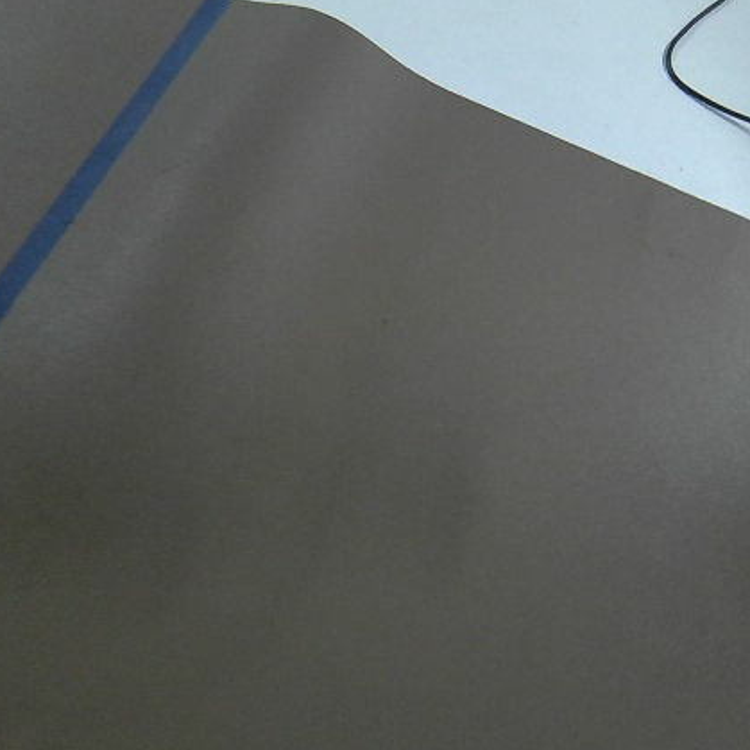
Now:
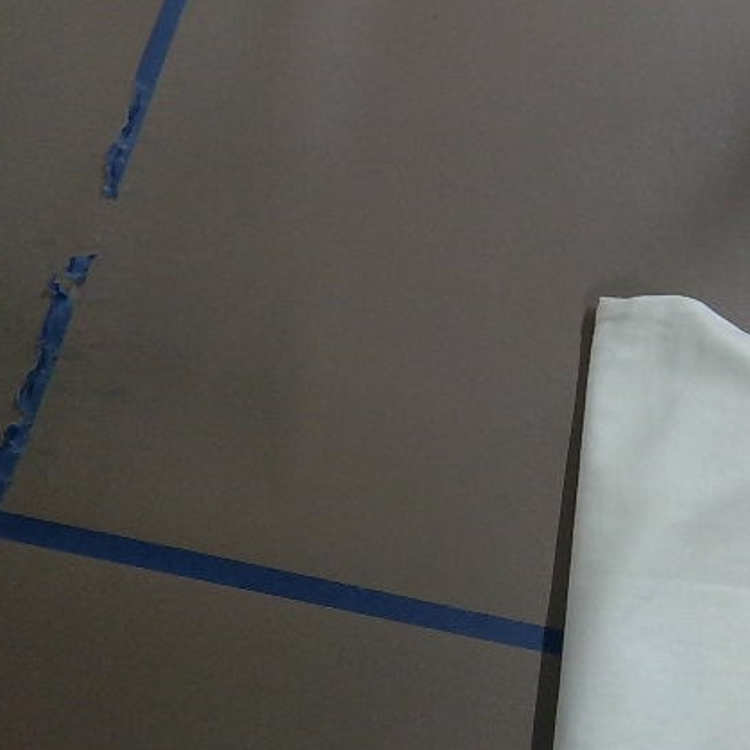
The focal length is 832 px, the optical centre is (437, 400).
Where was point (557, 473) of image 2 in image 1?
out of view
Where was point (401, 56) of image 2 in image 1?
[330, 369]
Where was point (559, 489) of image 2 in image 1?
out of view
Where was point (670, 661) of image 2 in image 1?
out of view
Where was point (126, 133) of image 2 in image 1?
out of view
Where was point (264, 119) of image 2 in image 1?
[108, 441]
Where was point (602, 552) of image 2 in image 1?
out of view
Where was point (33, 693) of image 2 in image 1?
out of view
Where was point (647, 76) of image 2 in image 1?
[672, 434]
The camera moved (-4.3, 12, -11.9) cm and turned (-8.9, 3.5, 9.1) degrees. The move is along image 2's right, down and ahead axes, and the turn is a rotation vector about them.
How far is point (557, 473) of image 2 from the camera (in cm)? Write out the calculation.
Same point in image 1: out of view, so can't triangulate
Estimated depth ≈ 35.7 cm
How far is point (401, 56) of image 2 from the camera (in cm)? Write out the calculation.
Same point in image 1: (330, 369)
Lens distortion: small
Corrected for the turn = (330, 369) rotated by (8.9, -3.5, -9.1) degrees = (262, 259)
Disparity in y = 259 − 56 = 203 px
Pixels from centre = 259 − 400 = -141 px
Depth = (focal length × move down − pixels from centre × move ahead) / disparity = (832 × 12 − (-141) × (-11.9)) / 203 = (9984 − 1677.9) / 203 = 8306.1 / 203 = 40.9 cm
